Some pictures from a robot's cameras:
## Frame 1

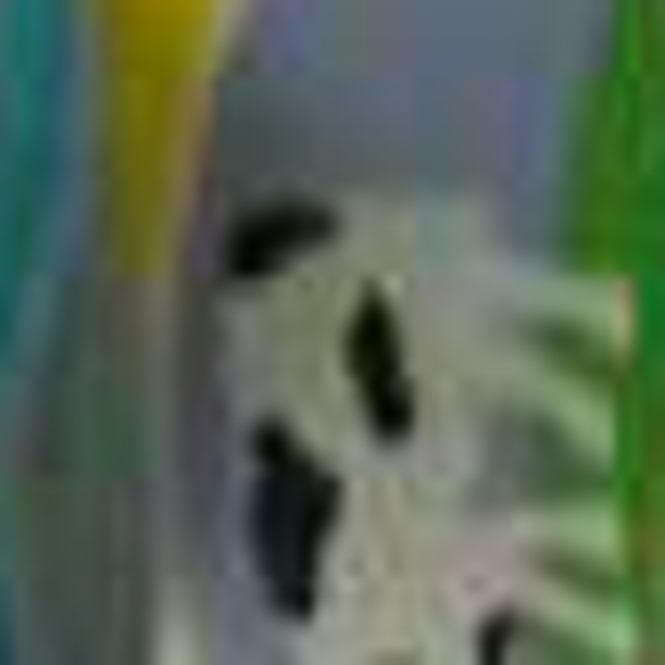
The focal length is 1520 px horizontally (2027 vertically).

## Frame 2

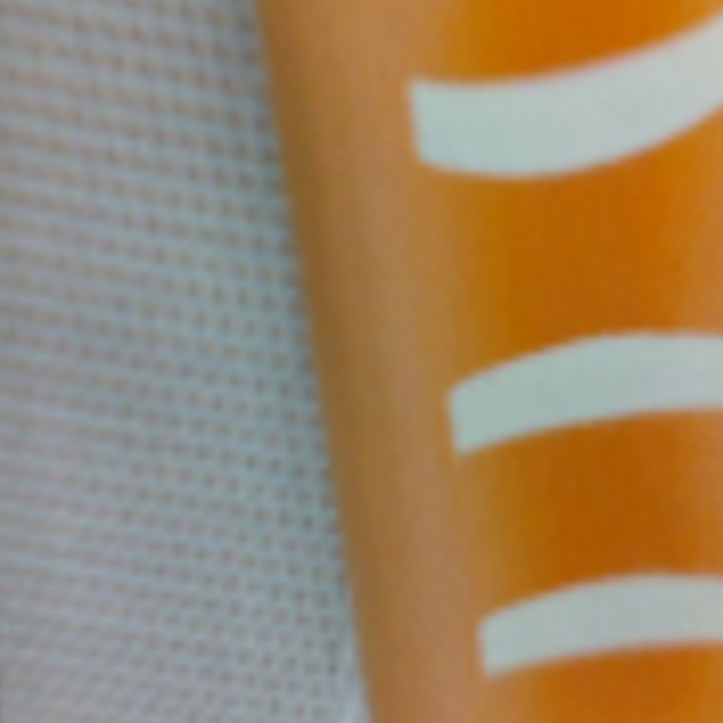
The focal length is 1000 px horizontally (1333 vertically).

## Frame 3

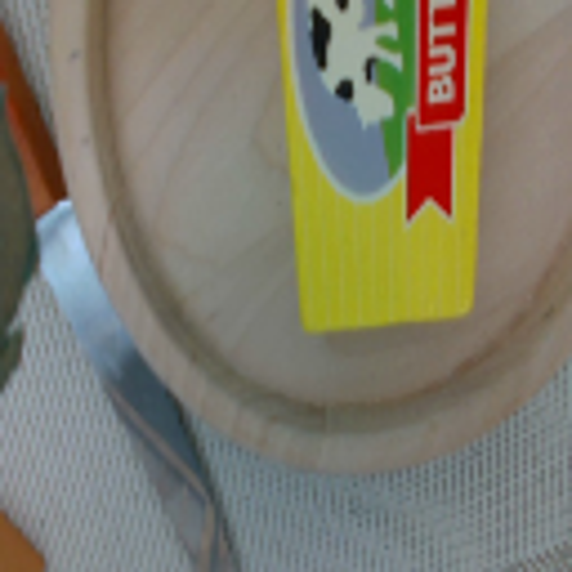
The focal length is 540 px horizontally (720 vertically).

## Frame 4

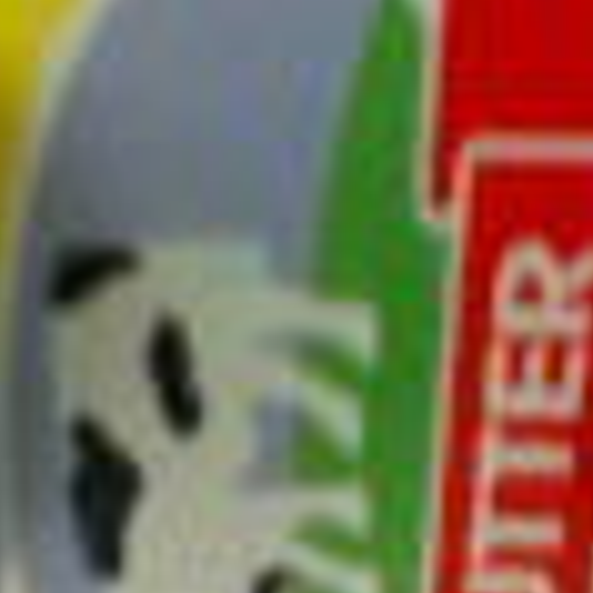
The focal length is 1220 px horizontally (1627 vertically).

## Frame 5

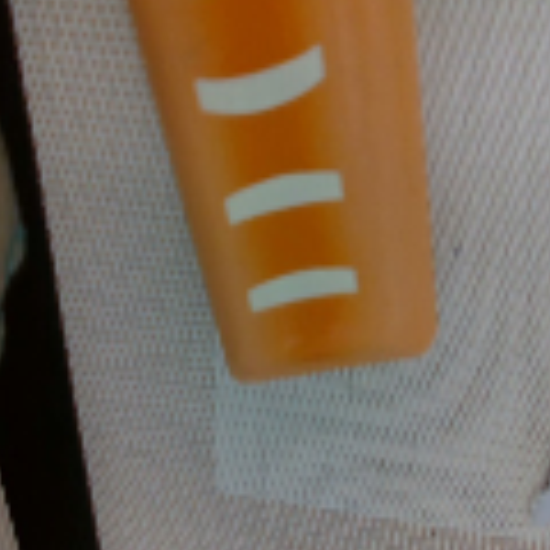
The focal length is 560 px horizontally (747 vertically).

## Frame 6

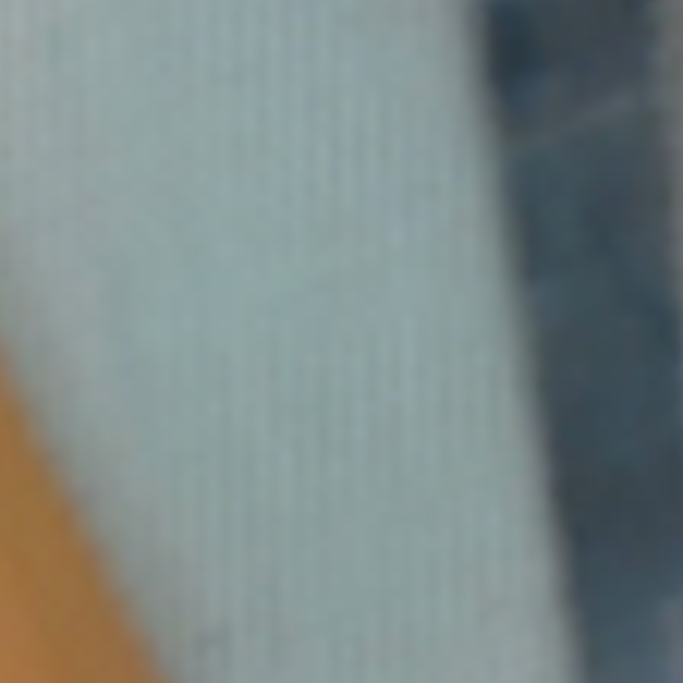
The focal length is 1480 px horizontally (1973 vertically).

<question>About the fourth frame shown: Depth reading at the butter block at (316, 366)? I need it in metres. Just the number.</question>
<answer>0.074</answer>
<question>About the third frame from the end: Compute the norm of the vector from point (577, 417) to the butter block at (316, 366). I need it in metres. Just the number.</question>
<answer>0.016</answer>
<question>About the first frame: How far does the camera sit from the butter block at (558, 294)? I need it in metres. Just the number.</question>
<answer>0.075</answer>
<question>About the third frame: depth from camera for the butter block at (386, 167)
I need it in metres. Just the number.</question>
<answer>0.098</answer>
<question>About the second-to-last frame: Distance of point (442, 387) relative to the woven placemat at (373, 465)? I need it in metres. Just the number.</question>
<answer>0.028</answer>
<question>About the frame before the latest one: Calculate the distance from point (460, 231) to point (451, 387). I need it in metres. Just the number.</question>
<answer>0.039</answer>
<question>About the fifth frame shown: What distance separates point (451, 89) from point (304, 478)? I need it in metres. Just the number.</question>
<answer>0.096</answer>
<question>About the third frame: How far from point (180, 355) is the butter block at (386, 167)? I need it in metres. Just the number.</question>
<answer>0.057</answer>
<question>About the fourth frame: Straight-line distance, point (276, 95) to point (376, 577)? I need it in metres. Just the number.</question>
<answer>0.026</answer>
